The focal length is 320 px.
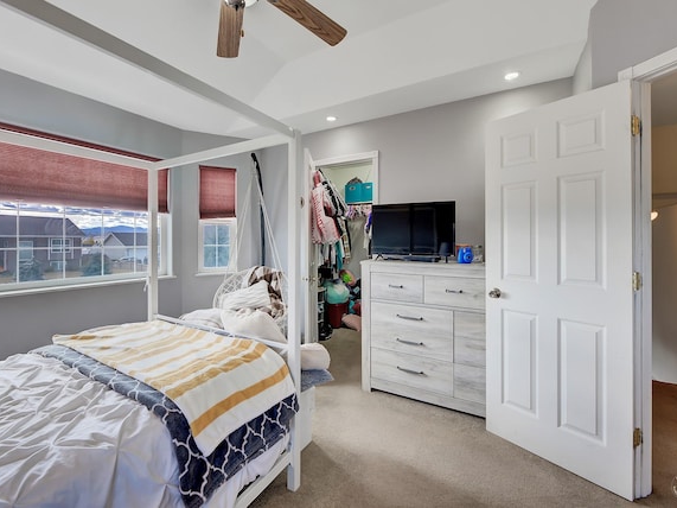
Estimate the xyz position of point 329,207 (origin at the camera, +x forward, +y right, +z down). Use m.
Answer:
(3.59, -0.11, -0.53)

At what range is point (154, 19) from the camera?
2277mm

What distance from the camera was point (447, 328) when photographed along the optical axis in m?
2.38

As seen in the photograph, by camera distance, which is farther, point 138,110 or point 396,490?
point 138,110

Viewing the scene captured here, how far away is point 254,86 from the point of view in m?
3.22

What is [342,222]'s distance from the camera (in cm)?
400

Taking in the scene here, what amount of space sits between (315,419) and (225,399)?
1.18m

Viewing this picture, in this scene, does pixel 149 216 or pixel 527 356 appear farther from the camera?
pixel 149 216

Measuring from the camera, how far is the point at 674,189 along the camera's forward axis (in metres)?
2.84

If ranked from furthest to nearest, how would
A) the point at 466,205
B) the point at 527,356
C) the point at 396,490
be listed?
the point at 466,205 → the point at 527,356 → the point at 396,490

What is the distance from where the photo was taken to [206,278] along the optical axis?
374 centimetres

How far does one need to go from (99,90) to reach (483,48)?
3100mm

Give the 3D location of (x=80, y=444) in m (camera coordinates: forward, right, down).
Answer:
(0.95, -0.78, 0.58)

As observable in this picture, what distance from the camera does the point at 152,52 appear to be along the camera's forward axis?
249cm

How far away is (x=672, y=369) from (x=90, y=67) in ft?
17.6

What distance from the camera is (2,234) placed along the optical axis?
2462mm

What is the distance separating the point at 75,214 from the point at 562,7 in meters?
4.07

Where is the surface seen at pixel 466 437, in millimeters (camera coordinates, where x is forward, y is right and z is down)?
(2083, 824, 1182)

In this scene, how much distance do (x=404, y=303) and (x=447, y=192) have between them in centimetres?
114

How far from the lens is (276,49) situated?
2905 millimetres

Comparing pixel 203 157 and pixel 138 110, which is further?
pixel 138 110

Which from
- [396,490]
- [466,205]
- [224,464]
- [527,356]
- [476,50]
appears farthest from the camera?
[466,205]

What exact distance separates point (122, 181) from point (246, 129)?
136 centimetres
